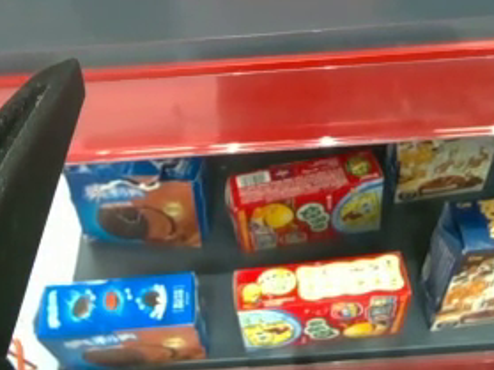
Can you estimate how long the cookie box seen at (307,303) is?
14.1 centimeters
